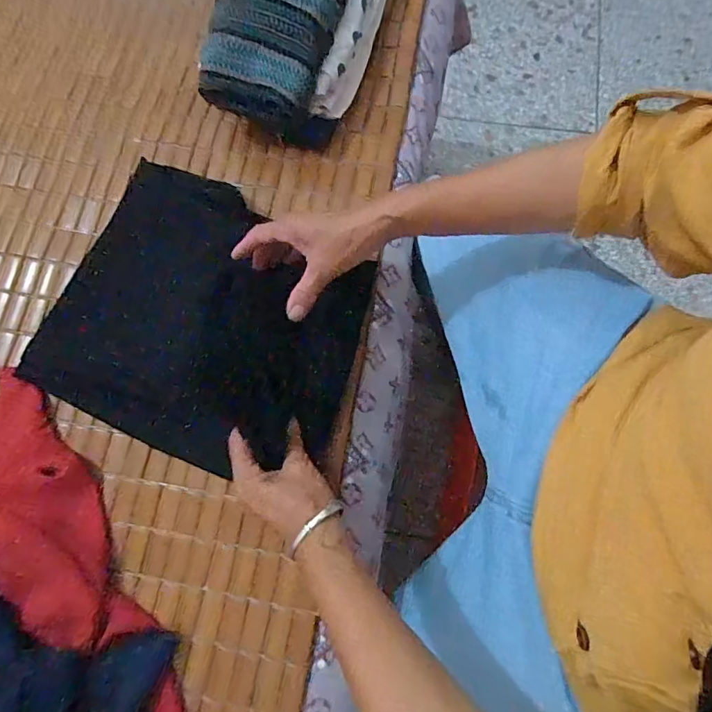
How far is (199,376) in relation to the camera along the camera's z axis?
0.510m

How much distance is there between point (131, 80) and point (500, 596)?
2.236ft

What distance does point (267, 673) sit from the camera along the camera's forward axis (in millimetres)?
463

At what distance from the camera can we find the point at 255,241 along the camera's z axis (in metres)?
0.444

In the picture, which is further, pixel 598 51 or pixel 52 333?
pixel 598 51

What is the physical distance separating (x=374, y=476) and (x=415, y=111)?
0.413 metres

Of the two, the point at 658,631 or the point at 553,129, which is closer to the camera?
the point at 658,631

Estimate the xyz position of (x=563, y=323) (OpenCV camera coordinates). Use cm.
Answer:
(18.0, -3.0, 41.0)

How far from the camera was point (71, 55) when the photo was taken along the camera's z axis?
0.601 metres

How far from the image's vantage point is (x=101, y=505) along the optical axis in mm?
505

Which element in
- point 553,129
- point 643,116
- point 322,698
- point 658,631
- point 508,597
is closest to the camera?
point 658,631

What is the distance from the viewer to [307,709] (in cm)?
45.1

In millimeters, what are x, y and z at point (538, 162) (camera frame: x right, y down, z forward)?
(140, -148, 354)

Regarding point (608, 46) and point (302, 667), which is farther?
point (608, 46)

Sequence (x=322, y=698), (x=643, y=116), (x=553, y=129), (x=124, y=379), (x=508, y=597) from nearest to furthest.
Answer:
(x=643, y=116), (x=508, y=597), (x=322, y=698), (x=124, y=379), (x=553, y=129)

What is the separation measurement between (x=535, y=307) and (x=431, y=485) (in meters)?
0.207

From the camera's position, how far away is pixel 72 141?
1.926ft

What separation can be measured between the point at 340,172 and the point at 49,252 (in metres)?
0.345

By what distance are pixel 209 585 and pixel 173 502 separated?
0.084 metres

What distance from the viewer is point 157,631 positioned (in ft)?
1.573

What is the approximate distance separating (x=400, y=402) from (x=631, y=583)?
276 mm

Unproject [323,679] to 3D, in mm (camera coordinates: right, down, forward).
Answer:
(-27, 281, 456)

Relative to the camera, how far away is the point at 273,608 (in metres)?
0.473
